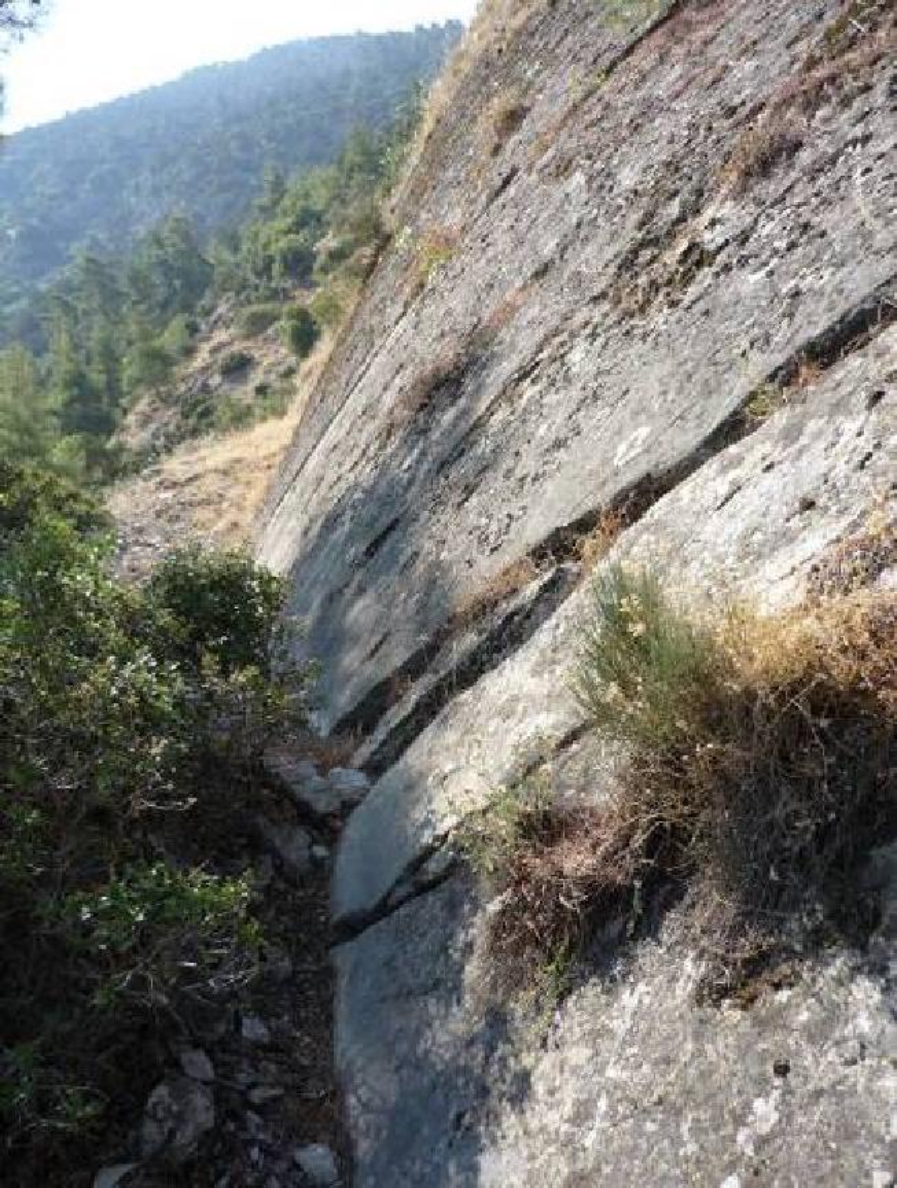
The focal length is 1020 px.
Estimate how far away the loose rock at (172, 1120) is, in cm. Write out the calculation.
Edges: (177, 1076), (177, 1163)
Real size ≈ 33.2 cm
Size in pixels = 1163 - 1076 = 87 px
Distance = focal length × real size / size in pixels = 1020 × 33.2 / 87 = 389.2 cm
